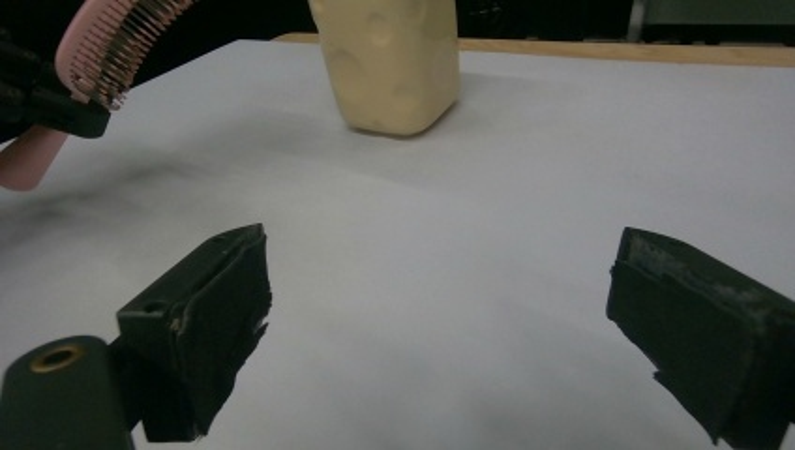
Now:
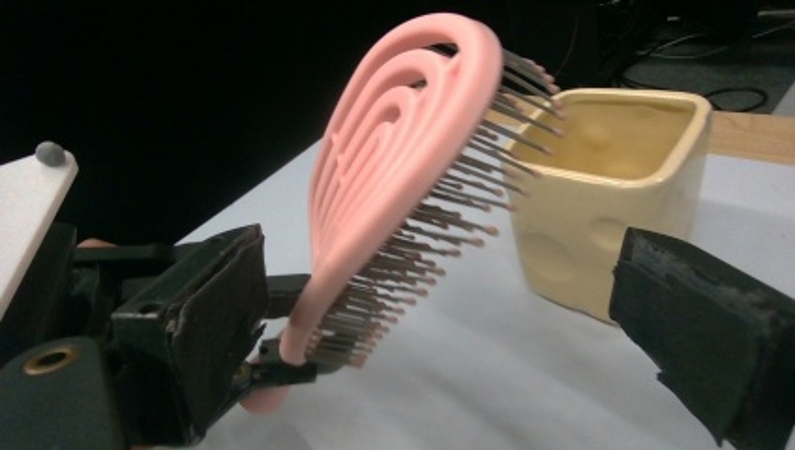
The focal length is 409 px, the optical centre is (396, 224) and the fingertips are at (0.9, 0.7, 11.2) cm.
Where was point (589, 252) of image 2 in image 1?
[371, 55]
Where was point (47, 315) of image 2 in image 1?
out of view
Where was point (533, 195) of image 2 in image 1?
[328, 9]
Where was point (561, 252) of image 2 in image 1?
[355, 64]
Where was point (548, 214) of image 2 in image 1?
[340, 25]
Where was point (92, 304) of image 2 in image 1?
out of view
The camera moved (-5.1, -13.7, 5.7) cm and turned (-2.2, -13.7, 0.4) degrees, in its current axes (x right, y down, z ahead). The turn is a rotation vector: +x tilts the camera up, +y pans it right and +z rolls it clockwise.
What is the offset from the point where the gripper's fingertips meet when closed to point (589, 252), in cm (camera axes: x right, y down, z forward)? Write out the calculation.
Same point in image 1: (371, 55)
Lens distortion: small
With the camera's turn undone = (371, 55) rotated by (2.2, 13.7, -0.4) degrees = (469, 34)
Parallax in y = 34 - 252 = -218 px
Pixels from centre = 34 - 224 = -190 px
Depth = (focal length * move down - pixels from centre * move ahead) / parallax = (409 * (-13.7) - (-190) * 5.7) / (-218) = (-5603.3 - (-1083)) / (-218) = -4520.3 / (-218) = 20.7 cm
Right of the camera = (x - centre x) * depth / focal length = (589 - 396) * 20.7 / 409 = 9.8 cm
Down from the camera = (y - centre y) * depth / focal length = (252 - 224) * 20.7 / 409 = 1.4 cm
From the fingertips = (right, down, depth) - fingertips = (9.8, 1.4, 20.7) - (0.9, 0.7, 11.2) = (8.9, 0.7, 9.5) cm
Would closing now pinch that exact spot? no
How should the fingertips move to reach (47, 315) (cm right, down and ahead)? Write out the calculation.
Same point in image 1: out of view, so can't triangulate
Depth by eye ≈ 13.3 cm
Right of the camera ≈ -11.5 cm
Down from the camera ≈ 3.0 cm
From the fingertips = (right, down, depth) - fingertips = (-11.5, 3.0, 13.3) - (0.9, 0.7, 11.2) = (-12.4, 2.3, 2.1) cm
Would closing now pinch that exact spot? no
